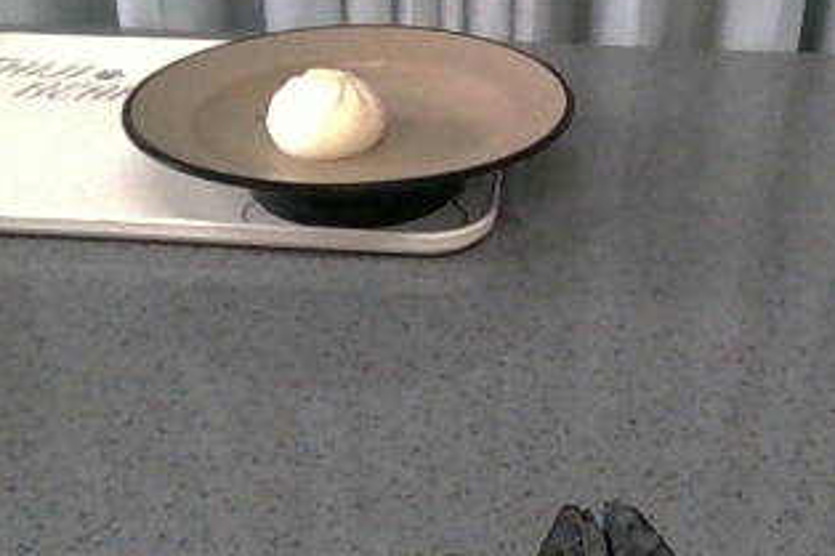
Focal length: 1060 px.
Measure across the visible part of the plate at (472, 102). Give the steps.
Real span ≈ 21.1 cm
Edges: (126, 125), (567, 125)
Apparent span = 567 - 126 = 441 px
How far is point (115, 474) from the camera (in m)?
0.365
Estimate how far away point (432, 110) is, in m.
0.589
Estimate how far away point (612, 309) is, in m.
0.466
